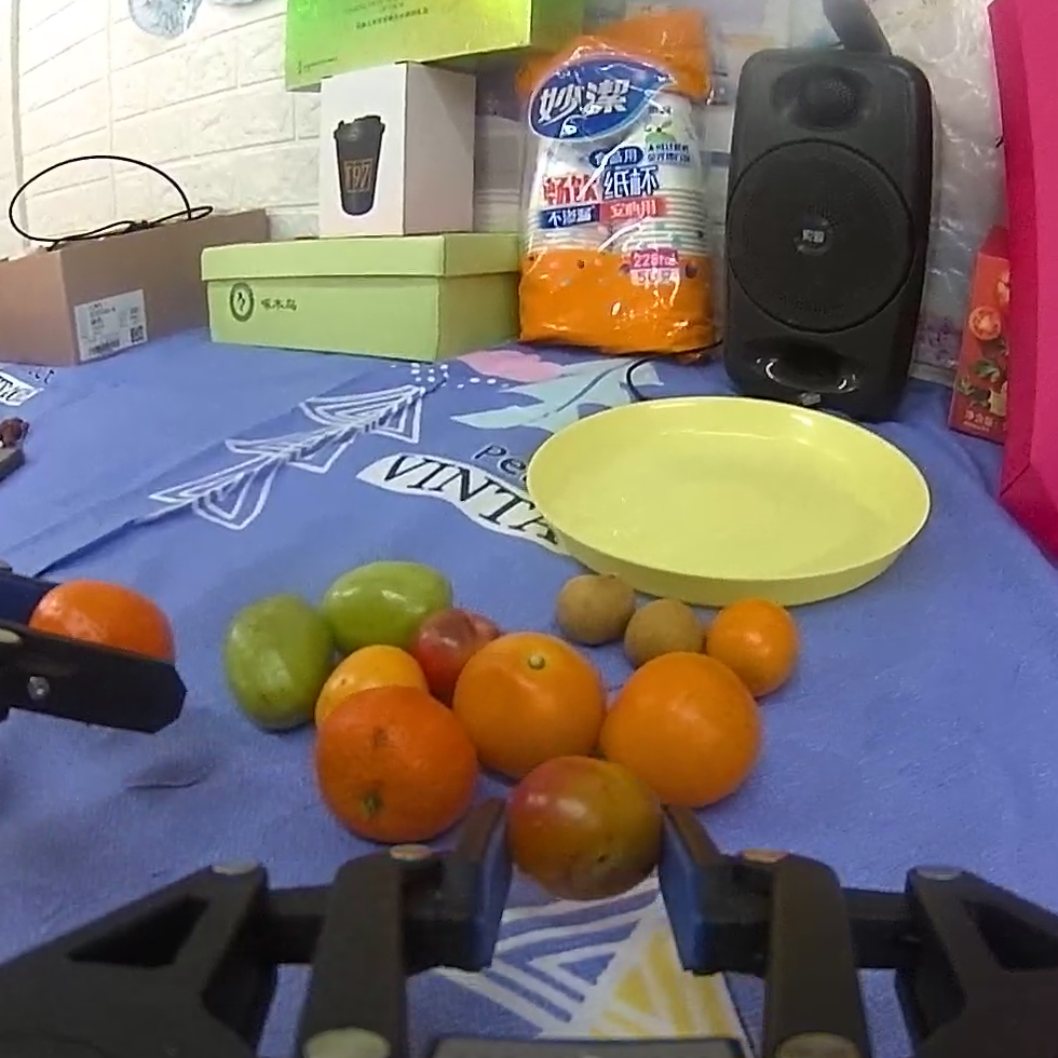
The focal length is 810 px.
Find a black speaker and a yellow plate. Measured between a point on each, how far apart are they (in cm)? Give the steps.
Black speaker: at (832, 129), depth ≈ 41.5 cm
Yellow plate: at (719, 504), depth ≈ 38.2 cm
Difference across the image ≈ 26.6 cm
Depth difference = 41.5 − 38.2 = 3.3 cm
Total distance = √(difference across the image² + depth difference²) = √(26.6² + 3.3²) = 26.8 cm
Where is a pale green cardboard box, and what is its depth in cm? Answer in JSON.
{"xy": [431, 295], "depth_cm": 55.6}
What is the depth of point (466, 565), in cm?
34.1
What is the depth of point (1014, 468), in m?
0.354
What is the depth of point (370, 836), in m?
0.198
